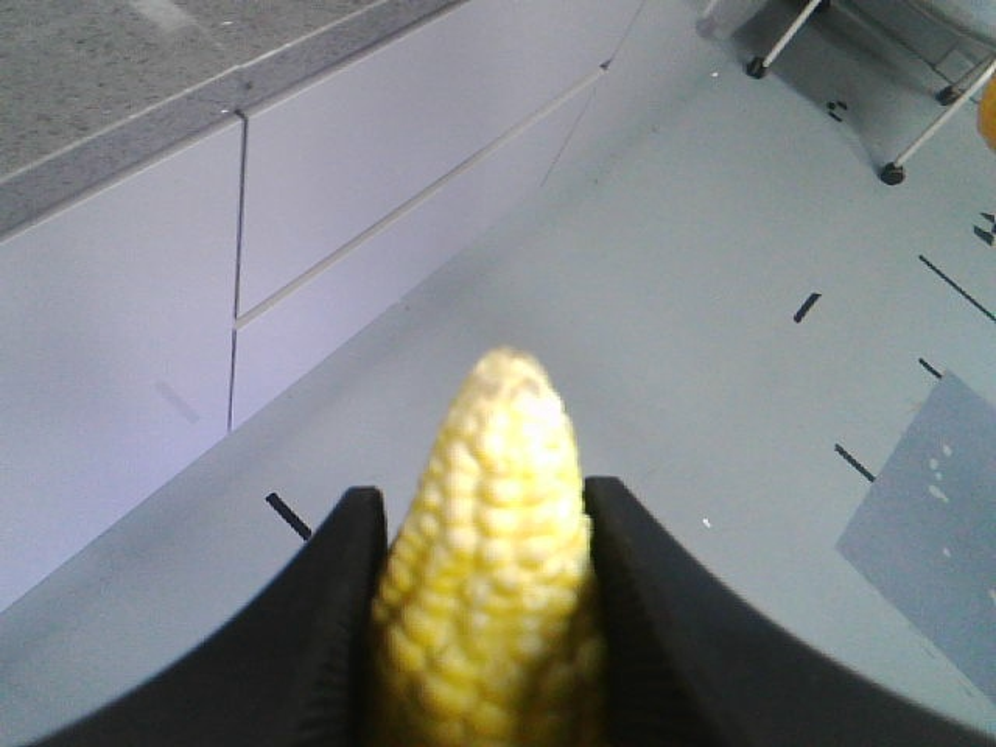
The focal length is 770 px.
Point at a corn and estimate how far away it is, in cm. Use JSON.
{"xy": [486, 637], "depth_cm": 8.3}
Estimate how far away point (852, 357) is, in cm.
176.5
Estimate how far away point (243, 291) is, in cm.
80.5
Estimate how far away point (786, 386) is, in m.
1.664
